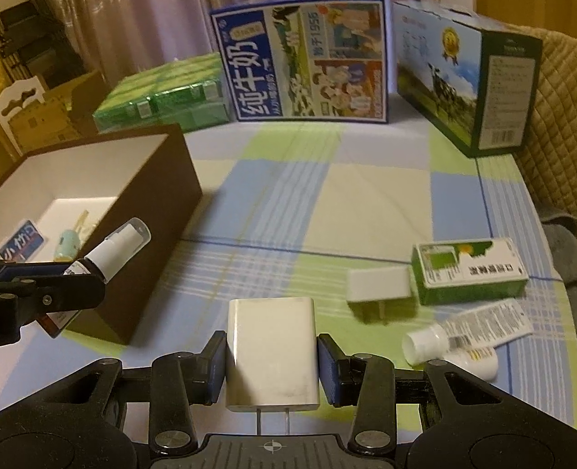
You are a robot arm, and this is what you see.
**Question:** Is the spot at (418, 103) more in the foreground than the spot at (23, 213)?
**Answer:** no

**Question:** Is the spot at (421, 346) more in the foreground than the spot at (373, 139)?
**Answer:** yes

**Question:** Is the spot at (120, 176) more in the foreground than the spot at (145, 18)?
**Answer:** yes

